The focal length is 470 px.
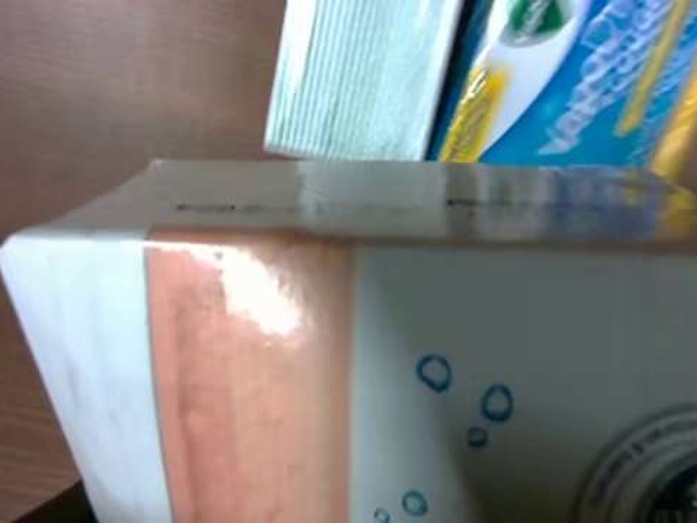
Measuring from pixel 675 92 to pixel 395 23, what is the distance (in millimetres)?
92

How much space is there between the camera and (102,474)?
0.06 m

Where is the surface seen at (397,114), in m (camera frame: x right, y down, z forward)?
(0.015, -0.046, 0.146)

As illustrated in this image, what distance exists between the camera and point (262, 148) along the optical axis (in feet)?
0.57

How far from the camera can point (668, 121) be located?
0.478 ft

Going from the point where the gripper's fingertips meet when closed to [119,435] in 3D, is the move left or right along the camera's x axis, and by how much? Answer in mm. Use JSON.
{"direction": "left", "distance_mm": 34}

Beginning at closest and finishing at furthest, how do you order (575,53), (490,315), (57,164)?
(490,315)
(575,53)
(57,164)

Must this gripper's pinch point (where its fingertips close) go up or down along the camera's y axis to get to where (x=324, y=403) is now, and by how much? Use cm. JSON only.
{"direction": "up", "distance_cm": 1.7}

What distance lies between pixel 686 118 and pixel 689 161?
0.137ft

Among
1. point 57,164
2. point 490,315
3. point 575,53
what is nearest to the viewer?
point 490,315

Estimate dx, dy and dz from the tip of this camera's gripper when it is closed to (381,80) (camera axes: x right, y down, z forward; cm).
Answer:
(0.5, -8.9, 4.8)

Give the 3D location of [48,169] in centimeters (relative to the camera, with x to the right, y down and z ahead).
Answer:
(-10.7, -3.3, 17.4)

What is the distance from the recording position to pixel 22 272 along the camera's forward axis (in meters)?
0.06

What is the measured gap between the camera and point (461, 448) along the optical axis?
0.06 metres

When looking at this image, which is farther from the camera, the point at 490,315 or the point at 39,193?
the point at 39,193

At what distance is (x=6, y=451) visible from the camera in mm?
212

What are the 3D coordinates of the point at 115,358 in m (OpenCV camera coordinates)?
(-0.029, 0.012, 0.060)

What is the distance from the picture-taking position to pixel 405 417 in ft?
0.19

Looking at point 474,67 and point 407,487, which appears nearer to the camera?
point 407,487

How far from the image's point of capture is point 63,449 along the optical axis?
0.21m

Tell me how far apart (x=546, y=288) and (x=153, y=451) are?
54 millimetres

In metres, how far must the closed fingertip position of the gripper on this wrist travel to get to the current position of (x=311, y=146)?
0.09

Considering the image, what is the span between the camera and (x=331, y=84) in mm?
144

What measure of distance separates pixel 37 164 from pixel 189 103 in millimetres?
60

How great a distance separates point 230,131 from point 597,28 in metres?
0.12

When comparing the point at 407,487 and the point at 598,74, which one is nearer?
the point at 407,487
